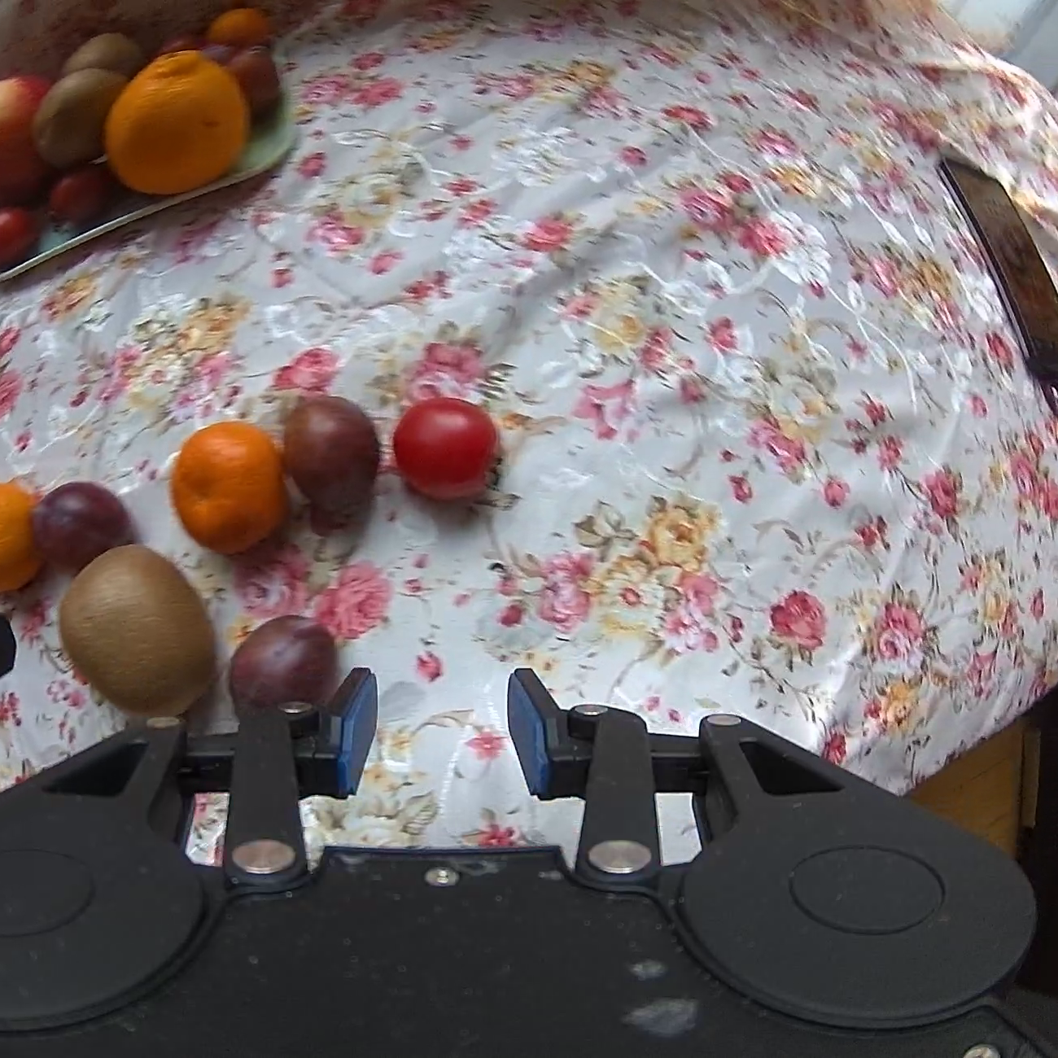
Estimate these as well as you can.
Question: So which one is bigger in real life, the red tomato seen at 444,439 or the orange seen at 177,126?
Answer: The orange.

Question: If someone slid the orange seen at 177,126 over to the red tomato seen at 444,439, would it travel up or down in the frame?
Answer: Down.

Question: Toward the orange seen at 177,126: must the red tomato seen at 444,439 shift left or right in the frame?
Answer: Left.

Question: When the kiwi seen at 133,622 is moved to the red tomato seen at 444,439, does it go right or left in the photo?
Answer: Right.

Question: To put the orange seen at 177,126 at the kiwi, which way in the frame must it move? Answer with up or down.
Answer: Down.

